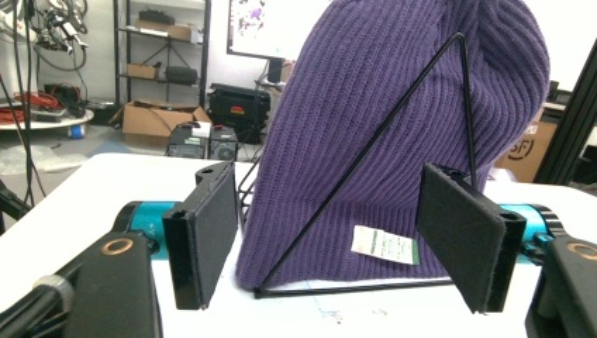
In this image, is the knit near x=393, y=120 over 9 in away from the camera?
Nope
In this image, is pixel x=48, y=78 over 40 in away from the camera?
Yep
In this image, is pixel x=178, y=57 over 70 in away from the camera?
Yep
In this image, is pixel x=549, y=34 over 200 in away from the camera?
Nope
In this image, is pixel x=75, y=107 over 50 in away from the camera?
Yep
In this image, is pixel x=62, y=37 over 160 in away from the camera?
Nope
